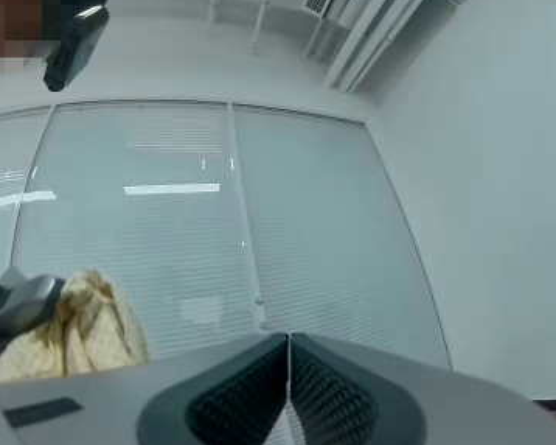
Could you tell me how far apart pixel <401, 223> and pixel <143, 105> really are? Give it in feet.
5.9 ft.
How far into the scene is pixel <280, 8>, counting from the camera? Give it in feet.
6.0 ft.
What's nearer the camera in this picture, pixel <291, 67> or pixel <289, 178>?
Pixel <289, 178>.
What's the distance to pixel <306, 150> from the camera position? Give it in feet.
4.8 ft.
In this picture, how far from the camera is pixel <401, 223>? Give it in feet.
4.8 ft.
Estimate the distance from the camera to pixel <143, 105>. Give it in feet.
4.1 ft.
Pixel <280, 8> and pixel <274, 153>: distance? Give it in feet.
5.7 ft.
does the camera sit more than 3 ft from pixel <274, 153>
Yes or no?
Yes.
